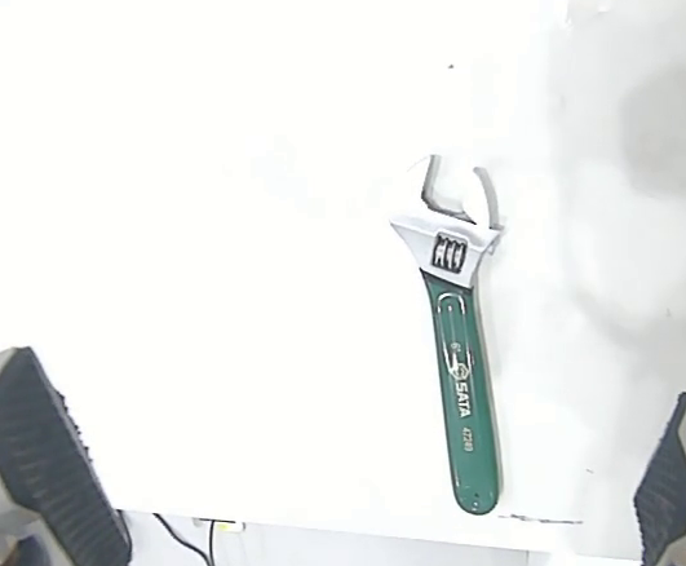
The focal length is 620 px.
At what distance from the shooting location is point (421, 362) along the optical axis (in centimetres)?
26.5

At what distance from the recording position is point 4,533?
87mm

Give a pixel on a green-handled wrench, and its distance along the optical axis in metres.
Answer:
(455, 366), 0.256 metres

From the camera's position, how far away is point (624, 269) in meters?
0.226

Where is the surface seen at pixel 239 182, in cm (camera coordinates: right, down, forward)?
(-4.4, -4.3, 27.5)

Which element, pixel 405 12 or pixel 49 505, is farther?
pixel 405 12

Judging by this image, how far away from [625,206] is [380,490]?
0.167m

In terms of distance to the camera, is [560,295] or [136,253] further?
[136,253]

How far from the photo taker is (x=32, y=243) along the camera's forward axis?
0.326m

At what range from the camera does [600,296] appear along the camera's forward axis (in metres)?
0.232

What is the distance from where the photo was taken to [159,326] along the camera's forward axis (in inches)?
12.20

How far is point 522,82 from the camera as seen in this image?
8.83 inches

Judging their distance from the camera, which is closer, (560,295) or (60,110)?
(560,295)

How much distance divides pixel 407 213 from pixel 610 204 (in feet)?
0.247

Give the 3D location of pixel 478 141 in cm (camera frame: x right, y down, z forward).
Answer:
(5.0, -5.2, 23.5)

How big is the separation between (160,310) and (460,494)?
16.9 cm

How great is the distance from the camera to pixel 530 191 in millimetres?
232
